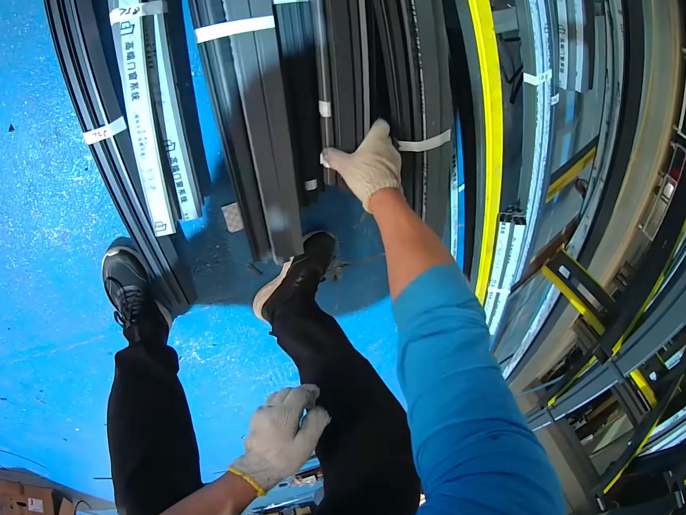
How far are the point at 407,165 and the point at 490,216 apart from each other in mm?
250

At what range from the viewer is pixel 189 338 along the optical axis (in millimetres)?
699

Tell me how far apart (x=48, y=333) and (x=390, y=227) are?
76.5 cm

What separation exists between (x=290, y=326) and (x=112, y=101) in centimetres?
47.8

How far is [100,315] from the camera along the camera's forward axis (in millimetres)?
529

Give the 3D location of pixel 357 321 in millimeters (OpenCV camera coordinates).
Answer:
(49, 207, 1020)

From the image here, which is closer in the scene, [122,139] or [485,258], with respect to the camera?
[122,139]

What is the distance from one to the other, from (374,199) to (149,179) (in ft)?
1.03

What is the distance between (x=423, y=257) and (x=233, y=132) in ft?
1.03

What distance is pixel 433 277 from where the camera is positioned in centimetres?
32.7

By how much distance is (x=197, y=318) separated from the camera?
2.192ft

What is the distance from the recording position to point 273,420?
343mm

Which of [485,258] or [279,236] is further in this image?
[485,258]

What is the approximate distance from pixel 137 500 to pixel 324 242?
0.58 meters

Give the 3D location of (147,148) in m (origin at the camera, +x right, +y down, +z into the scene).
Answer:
(-0.251, -0.147, 0.341)

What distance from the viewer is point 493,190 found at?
59.5cm

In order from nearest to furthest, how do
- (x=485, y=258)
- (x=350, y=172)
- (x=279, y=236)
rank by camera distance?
(x=350, y=172)
(x=279, y=236)
(x=485, y=258)

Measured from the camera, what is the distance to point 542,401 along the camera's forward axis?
75.3 cm

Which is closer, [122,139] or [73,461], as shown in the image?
[122,139]

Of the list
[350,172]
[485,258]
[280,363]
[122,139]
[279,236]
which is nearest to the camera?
[122,139]

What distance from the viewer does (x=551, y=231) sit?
48.91 inches

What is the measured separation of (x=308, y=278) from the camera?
65.1cm

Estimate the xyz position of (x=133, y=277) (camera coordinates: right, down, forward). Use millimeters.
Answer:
(-371, 36, 478)
